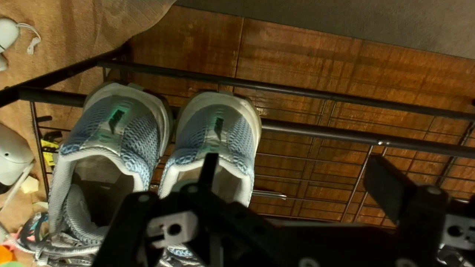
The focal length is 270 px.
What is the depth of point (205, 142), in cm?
20.6
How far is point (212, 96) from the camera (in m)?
0.26
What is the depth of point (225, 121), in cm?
22.3
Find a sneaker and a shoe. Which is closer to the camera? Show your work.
Sneaker: at (218, 127), depth ≈ 21.7 cm
Shoe: at (112, 147), depth ≈ 19.4 cm
Comparison: 19.4 < 21.7
Closer to the camera: shoe
